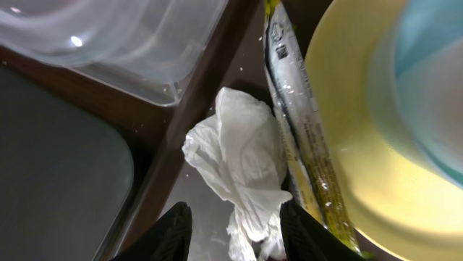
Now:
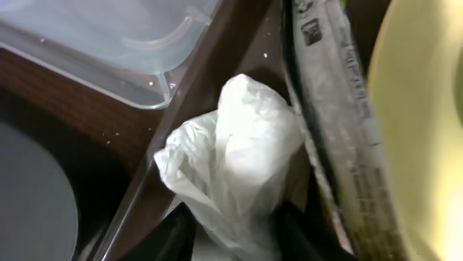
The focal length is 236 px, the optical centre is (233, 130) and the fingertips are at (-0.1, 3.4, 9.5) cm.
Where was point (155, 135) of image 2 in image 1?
[170, 127]
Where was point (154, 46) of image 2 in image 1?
[167, 66]
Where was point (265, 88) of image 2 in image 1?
[244, 94]
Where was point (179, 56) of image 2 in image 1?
[184, 72]
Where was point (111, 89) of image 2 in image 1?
[137, 93]
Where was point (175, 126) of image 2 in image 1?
[184, 121]
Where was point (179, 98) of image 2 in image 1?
[185, 101]
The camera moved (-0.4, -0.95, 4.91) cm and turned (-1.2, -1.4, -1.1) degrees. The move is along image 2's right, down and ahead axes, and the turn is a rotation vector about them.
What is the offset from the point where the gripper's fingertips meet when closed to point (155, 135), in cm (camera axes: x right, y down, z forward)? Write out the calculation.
In image 1: (170, 127)
Lens distortion: small
With the camera's turn undone = (170, 127) rotated by (1.2, 1.4, 1.1) degrees = (176, 121)
Disparity in x = 176 - 155 = 21 px
Pixels from centre = 176 - 233 = -57 px
Depth = (focal length * move right - pixels from centre * move ahead) / disparity = (236 * (-0.4) - (-57) * 4.91) / 21 = (-94.4 - (-279.87)) / 21 = 185.47 / 21 = 8.8 cm
Right of the camera = (x - centre x) * depth / focal length = (155 - 233) * 8.8 / 236 = -2.9 cm
Down from the camera = (y - centre y) * depth / focal length = (135 - 130) * 8.8 / 236 = 0.2 cm
Offset = (right, down, depth) - fingertips = (-2.9, 0.2, 8.8) - (-0.1, 3.4, 9.5) = (-2.8, -3.2, -0.7) cm
Is that point where the fingertips would close? no
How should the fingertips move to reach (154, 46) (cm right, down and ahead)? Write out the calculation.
In image 1: (167, 66)
Lens distortion: small
With the camera's turn undone = (167, 66) rotated by (1.2, 1.4, 1.1) degrees = (174, 60)
Disparity in x = 174 - 154 = 20 px
Pixels from centre = 174 - 233 = -59 px
Depth = (focal length * move right - pixels from centre * move ahead) / disparity = (236 * (-0.4) - (-59) * 4.91) / 20 = (-94.4 - (-289.69)) / 20 = 195.29 / 20 = 9.8 cm
Right of the camera = (x - centre x) * depth / focal length = (154 - 233) * 9.8 / 236 = -3.3 cm
Down from the camera = (y - centre y) * depth / focal length = (46 - 130) * 9.8 / 236 = -3.5 cm
Offset = (right, down, depth) - fingertips = (-3.3, -3.5, 9.8) - (-0.1, 3.4, 9.5) = (-3.2, -6.9, 0.3) cm
Is that point where the fingertips would close? no
